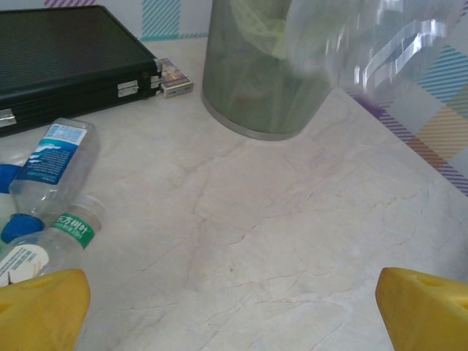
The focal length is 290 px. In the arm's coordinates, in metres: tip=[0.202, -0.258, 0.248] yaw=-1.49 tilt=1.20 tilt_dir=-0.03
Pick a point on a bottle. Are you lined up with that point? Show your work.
Bottle: at (49, 182)
Going straight down, the gripper lands: below the image
Error right in the image ≈ -0.143 m
Error up in the image ≈ 0.154 m
Image right, in the arm's axes = (cos(yaw), sin(yaw)) = (cos(-1.49), sin(-1.49)) = (0.081, -0.997)
Image up, in the arm's axes = (-sin(yaw), cos(yaw)) = (0.997, 0.081)
Move = error right × image right + error up × image up = -0.143 × (0.081, -0.997) + 0.154 × (0.997, 0.081) = (0.142, 0.155) m
New position = tip + move = (0.202, -0.258) + (0.142, 0.155) = (0.344, -0.103) m
Distance to move = √(0.142² + 0.155²) = 0.210 m
Lined up (within 0.02 m)? 0.210 ≥ 0.02, so no
